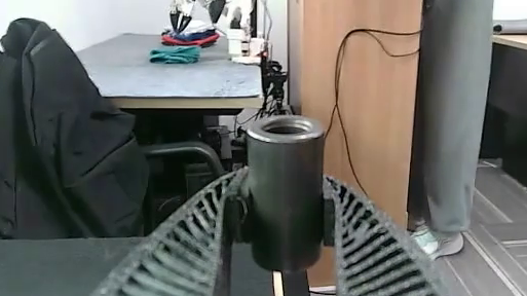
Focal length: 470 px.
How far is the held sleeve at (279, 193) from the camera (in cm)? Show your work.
Real size ≈ 2.2 cm
Endpoints: (239, 193), (323, 194)
Size in the image = √((323 - 239)² + (194 - 193)²) = 84 px
Depth = focal length · real size / size in the image = 470 · 2.2 / 84 = 12.3 cm
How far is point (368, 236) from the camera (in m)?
0.104
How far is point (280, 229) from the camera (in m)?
0.121
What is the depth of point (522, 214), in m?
1.743
